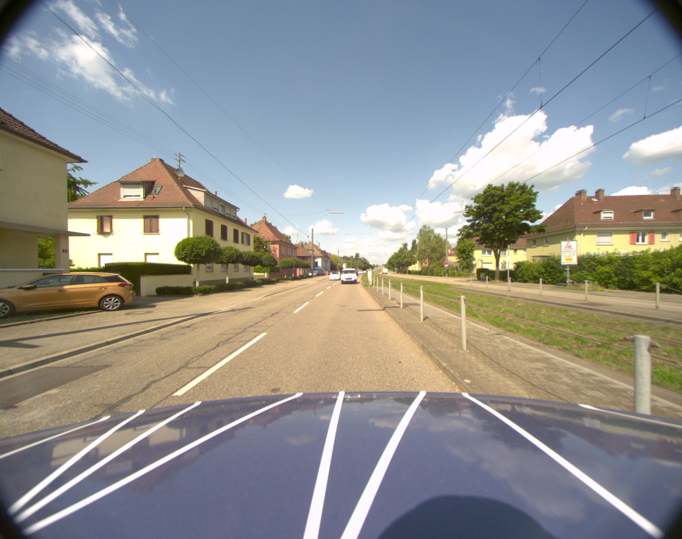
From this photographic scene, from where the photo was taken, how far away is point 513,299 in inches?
513

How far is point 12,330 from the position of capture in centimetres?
664

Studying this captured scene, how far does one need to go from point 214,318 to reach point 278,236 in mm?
36675

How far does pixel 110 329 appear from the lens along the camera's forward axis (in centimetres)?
715

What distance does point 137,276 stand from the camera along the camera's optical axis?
583 inches

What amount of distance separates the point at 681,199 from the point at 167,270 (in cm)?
5685

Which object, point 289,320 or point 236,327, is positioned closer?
point 236,327

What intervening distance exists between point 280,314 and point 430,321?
555cm

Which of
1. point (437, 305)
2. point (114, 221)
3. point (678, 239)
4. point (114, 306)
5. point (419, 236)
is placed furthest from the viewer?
point (419, 236)

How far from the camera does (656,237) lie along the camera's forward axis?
27007 millimetres

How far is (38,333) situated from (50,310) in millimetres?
2309

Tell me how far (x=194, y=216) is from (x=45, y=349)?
656 inches

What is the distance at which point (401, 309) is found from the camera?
8.53 m

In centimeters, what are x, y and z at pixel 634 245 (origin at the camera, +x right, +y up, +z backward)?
(3316, 299, -2717)

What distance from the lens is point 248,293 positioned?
17.3 m

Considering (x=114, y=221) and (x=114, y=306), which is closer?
(x=114, y=306)

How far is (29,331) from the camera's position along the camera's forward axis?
22.1ft

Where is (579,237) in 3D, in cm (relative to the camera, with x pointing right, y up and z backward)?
(2730, 402, -2754)

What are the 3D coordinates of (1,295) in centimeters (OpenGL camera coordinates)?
(-1076, -75, -757)

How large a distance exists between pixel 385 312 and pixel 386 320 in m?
0.94

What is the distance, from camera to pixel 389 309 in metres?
9.38

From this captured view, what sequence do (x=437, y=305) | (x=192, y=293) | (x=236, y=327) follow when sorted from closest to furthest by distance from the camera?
(x=236, y=327) → (x=437, y=305) → (x=192, y=293)

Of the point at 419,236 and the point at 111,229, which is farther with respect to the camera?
the point at 419,236
